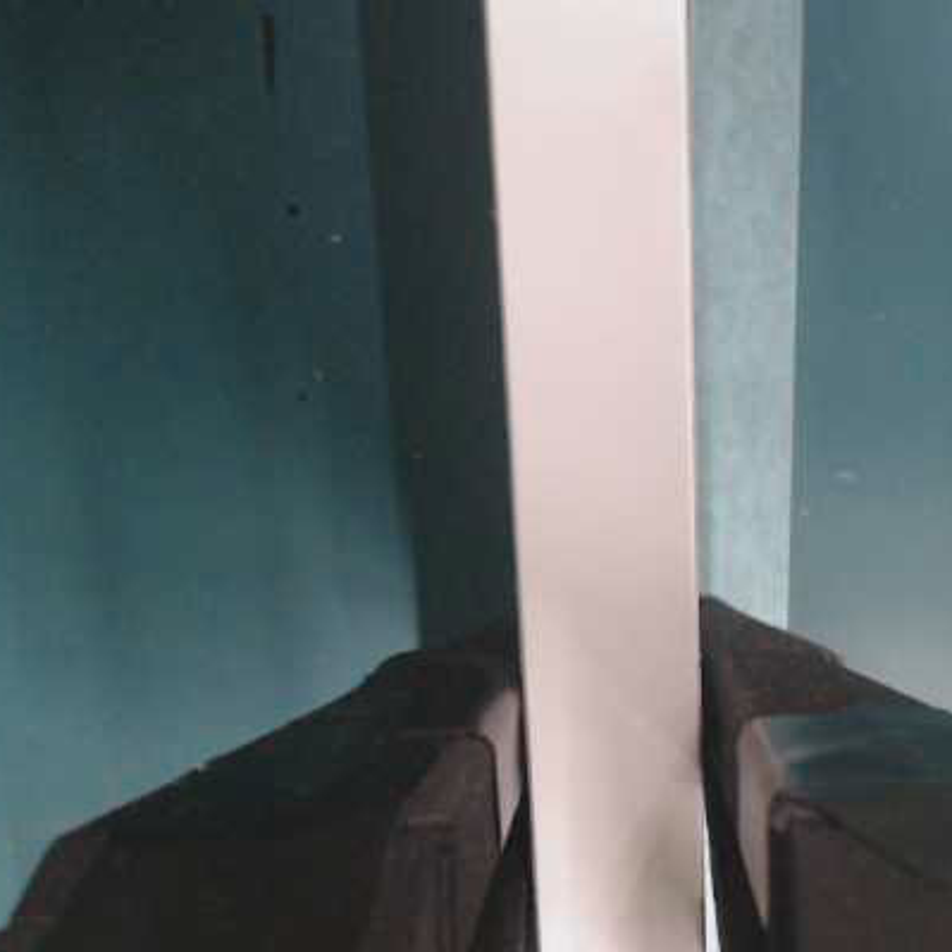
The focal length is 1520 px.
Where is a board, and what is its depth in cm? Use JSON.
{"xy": [597, 359], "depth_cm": 12.0}
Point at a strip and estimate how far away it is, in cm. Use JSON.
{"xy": [750, 287], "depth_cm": 14.7}
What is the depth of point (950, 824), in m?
0.078
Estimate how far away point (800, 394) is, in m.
0.151
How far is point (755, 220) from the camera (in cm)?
14.5
